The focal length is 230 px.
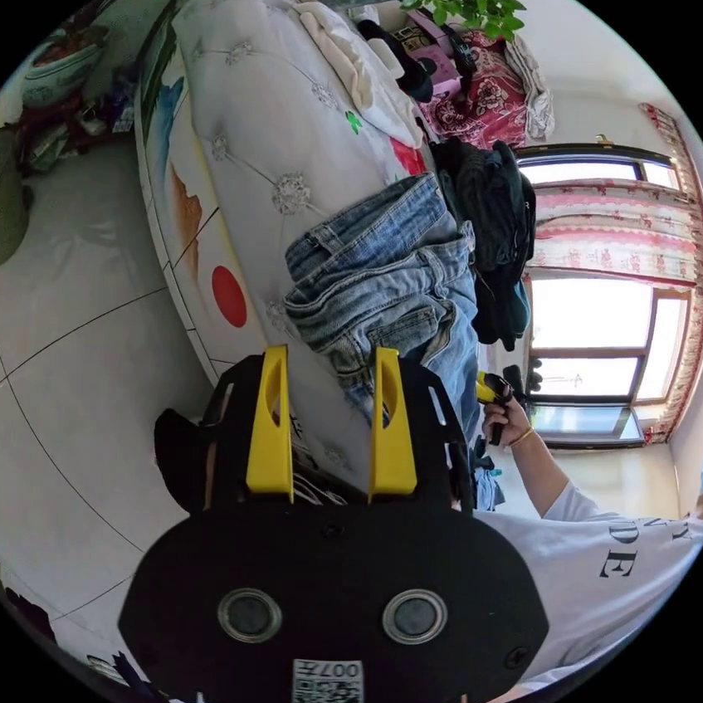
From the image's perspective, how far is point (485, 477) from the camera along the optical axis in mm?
1053

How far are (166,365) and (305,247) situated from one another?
2.516 feet

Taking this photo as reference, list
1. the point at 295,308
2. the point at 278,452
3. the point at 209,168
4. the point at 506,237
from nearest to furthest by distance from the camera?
the point at 278,452, the point at 295,308, the point at 209,168, the point at 506,237

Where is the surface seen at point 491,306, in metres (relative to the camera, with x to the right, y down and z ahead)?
(0.485, -0.151, 0.719)

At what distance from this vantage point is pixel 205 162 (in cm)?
16.9

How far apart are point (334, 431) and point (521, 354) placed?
7.152 ft

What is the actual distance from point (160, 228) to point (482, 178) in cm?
72.7

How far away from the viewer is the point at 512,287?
640 mm

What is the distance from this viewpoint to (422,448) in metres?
0.073

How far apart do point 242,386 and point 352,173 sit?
0.611 ft

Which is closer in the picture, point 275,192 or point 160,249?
point 275,192

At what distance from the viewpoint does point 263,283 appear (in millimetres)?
197

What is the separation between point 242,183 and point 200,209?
0.123 meters

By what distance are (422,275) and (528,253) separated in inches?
25.62

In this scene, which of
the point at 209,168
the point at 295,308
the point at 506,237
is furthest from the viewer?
the point at 506,237

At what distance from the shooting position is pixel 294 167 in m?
0.136

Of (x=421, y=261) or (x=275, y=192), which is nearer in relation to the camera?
(x=275, y=192)

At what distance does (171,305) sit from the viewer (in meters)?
0.637

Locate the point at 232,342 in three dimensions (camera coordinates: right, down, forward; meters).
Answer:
(-0.179, -0.014, 0.324)

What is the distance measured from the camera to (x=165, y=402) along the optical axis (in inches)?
24.29

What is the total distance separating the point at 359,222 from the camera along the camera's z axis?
154mm

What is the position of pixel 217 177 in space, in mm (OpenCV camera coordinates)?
(-128, -171, 167)

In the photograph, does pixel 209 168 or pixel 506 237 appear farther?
pixel 506 237
